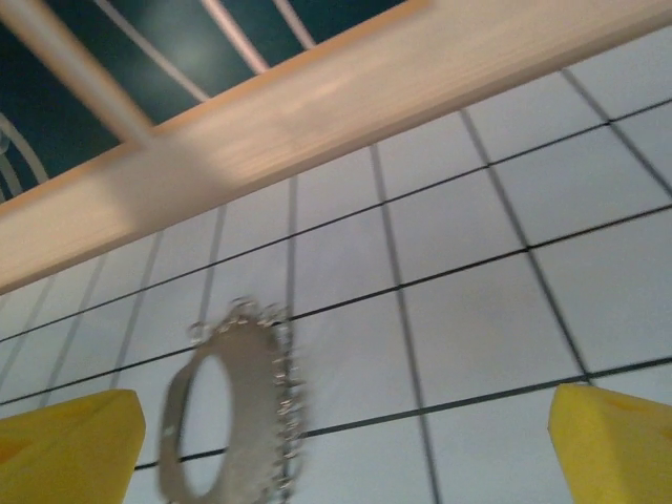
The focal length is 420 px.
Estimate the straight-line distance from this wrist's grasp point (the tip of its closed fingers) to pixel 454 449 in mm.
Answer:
187

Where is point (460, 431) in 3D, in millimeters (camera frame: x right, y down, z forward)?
(76, 106, 251)

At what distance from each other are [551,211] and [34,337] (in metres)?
0.605

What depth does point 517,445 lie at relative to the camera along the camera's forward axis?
9.21 inches

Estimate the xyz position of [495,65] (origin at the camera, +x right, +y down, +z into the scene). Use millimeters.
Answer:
(165, -198, 427)

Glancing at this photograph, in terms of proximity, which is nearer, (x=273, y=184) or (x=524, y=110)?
(x=524, y=110)

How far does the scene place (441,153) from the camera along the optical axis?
1.329 ft

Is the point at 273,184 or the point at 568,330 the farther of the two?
the point at 273,184

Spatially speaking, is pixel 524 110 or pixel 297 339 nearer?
pixel 297 339

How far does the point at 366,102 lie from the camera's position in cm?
45.2

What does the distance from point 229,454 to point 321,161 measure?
32.4cm

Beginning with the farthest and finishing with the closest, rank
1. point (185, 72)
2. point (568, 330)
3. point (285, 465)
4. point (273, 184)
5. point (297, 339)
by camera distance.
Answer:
point (273, 184) > point (185, 72) > point (297, 339) > point (285, 465) > point (568, 330)

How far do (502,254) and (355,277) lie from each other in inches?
4.72

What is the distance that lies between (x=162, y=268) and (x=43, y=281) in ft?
0.821

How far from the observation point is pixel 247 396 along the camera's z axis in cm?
33.3

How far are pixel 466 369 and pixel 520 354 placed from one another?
3.5cm

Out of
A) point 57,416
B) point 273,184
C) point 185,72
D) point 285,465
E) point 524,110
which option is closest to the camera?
point 57,416

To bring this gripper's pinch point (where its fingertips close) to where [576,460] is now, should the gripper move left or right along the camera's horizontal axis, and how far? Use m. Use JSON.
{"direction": "right", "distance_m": 0.047}

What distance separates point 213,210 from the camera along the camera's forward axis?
52.0cm

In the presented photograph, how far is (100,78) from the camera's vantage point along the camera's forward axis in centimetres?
42.1

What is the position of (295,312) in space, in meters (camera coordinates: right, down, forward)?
(-0.035, 0.049, 0.364)

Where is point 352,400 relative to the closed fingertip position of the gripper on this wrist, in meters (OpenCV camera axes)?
(0.010, 0.067, 0.199)

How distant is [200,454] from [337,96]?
0.365m

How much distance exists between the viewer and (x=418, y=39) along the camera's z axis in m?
0.406

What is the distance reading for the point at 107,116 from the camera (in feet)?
1.484

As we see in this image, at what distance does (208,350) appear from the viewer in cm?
38.1

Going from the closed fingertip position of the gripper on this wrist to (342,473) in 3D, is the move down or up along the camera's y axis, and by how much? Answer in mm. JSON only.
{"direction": "down", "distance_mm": 105}
